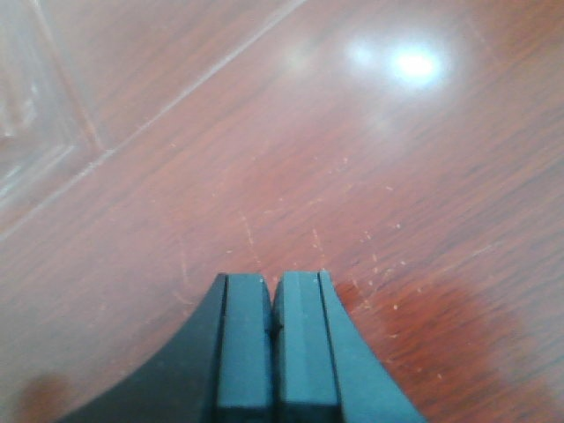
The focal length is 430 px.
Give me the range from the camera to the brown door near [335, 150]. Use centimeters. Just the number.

16.9

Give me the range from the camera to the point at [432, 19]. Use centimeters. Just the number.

17.1

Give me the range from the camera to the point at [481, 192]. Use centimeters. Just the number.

14.9

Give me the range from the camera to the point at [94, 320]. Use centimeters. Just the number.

18.2

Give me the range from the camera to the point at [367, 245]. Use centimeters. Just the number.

15.8

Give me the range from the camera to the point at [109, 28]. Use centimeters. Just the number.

22.5

